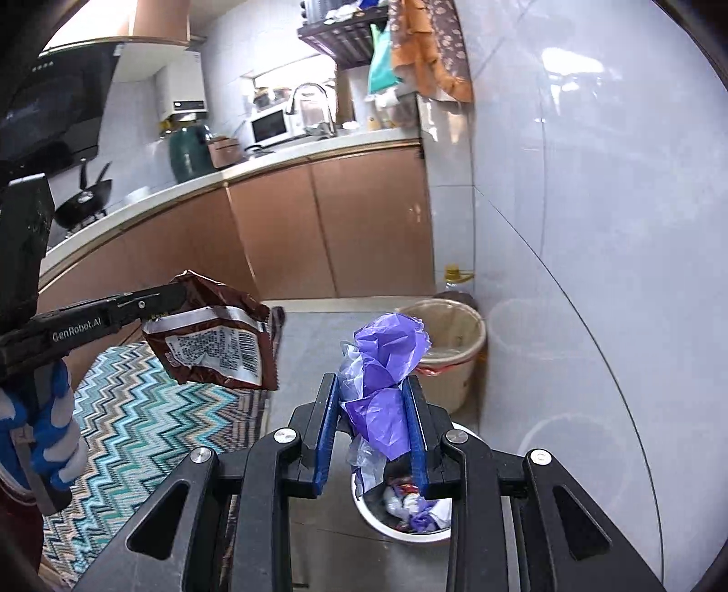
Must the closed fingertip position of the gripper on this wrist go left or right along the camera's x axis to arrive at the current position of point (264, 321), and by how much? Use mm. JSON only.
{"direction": "left", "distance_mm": 88}

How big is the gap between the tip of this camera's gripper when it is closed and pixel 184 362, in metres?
0.149

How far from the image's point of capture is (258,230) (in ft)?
3.921

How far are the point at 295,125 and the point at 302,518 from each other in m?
1.792

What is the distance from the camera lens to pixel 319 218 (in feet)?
3.647

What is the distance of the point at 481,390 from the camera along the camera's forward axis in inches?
29.16

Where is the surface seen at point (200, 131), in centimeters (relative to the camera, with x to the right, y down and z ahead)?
(-86.0, -90.0, 100.5)

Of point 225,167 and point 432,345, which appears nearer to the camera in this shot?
point 432,345

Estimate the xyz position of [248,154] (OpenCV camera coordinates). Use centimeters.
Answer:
(-69.7, -88.5, 131.1)

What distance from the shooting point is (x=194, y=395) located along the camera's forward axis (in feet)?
1.174

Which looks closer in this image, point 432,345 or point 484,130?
point 484,130

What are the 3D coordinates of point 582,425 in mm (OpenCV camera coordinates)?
(173, 95, 168)

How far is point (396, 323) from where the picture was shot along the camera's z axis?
12.4 cm

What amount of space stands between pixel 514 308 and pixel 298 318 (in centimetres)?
113.6

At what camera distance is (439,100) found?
22.90 inches

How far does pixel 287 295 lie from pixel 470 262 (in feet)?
2.943

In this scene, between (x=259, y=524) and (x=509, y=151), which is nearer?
(x=259, y=524)

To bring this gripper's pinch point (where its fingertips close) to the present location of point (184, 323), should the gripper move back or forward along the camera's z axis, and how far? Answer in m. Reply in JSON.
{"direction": "forward", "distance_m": 0.045}

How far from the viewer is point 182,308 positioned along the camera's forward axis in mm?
176

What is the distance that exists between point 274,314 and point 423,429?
0.447 meters

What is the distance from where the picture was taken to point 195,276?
177 millimetres

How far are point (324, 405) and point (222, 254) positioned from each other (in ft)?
4.113

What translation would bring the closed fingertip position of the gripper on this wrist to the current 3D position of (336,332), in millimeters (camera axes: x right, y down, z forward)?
(-155, 64, 1116)

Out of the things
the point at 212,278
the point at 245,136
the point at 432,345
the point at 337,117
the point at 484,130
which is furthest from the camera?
the point at 245,136

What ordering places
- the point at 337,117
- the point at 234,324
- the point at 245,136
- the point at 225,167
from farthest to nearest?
the point at 245,136
the point at 337,117
the point at 225,167
the point at 234,324

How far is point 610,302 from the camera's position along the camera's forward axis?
5.59 inches

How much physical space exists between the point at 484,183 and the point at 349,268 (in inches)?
29.29
